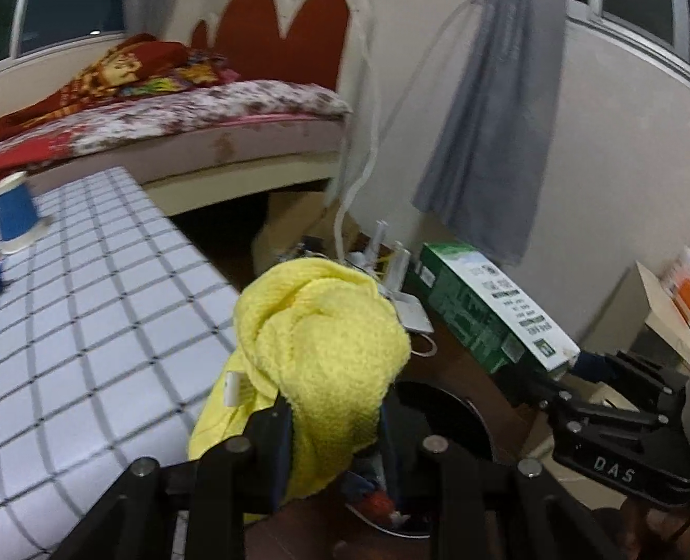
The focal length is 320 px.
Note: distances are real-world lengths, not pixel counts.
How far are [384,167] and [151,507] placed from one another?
102.1 cm

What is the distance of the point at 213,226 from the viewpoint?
108.0cm

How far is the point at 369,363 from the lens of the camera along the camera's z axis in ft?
0.326

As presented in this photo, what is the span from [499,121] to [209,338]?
645 millimetres

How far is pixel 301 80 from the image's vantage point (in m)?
0.972

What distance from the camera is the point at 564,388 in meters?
0.128

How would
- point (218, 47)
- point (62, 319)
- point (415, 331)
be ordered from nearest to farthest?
point (62, 319) → point (415, 331) → point (218, 47)

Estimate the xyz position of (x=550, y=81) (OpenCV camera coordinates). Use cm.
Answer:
(41.1, -40.4, 44.5)

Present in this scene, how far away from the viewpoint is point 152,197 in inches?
23.71

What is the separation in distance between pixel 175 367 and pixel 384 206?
3.077 feet

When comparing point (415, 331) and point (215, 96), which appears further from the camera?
point (415, 331)

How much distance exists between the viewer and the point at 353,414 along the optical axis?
0.095 m

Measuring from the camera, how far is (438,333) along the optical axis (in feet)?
2.899

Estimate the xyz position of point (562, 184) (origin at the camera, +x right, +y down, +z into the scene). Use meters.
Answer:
(0.528, -0.241, 0.622)

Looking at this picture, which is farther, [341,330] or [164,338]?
[164,338]

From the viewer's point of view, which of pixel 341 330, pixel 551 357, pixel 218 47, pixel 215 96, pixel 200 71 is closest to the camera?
pixel 341 330

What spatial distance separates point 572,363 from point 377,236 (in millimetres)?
895

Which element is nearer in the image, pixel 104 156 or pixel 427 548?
pixel 427 548

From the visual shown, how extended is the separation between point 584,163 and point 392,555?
909mm

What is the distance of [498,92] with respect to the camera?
51.8cm

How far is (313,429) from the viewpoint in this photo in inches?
3.62

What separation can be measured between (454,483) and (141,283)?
0.249 m

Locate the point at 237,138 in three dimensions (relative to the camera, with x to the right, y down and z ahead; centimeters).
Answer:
(-25.6, -34.7, 69.3)
